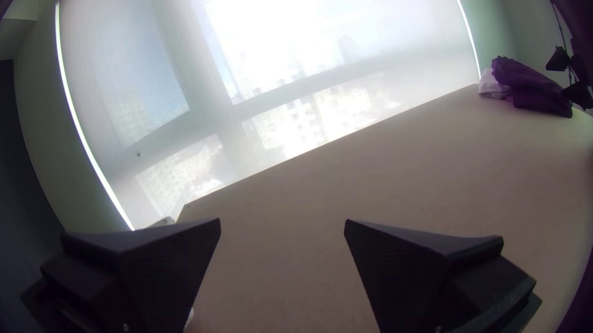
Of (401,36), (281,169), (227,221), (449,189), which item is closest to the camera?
(449,189)

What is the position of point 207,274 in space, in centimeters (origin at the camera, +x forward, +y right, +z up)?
(25.4, -10.1, -14.1)

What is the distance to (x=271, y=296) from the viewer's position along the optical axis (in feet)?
0.635

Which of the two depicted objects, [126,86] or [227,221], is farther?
[126,86]

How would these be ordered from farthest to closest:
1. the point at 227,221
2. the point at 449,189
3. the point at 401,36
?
the point at 401,36, the point at 227,221, the point at 449,189

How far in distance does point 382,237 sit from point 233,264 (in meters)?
0.233

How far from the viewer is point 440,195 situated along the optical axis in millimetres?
219

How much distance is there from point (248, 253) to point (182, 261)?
21.3cm

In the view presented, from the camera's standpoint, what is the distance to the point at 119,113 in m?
0.572

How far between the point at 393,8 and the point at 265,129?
0.717 metres

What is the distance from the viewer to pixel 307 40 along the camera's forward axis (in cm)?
58.8

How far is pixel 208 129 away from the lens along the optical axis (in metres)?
0.644

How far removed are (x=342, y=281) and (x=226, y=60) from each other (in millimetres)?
639

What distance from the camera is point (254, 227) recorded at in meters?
0.317

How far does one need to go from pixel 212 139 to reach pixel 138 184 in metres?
0.346

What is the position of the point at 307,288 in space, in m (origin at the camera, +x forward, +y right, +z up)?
(0.189, 0.026, -0.118)

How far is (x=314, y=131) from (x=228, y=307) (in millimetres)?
601

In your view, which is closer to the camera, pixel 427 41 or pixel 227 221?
pixel 227 221

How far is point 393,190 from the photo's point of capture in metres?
0.268

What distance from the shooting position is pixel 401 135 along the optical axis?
0.400 m

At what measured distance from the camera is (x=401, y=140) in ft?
1.255

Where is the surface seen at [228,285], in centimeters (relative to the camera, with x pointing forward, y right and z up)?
(22.6, -6.4, -13.9)

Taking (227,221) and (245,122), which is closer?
(227,221)
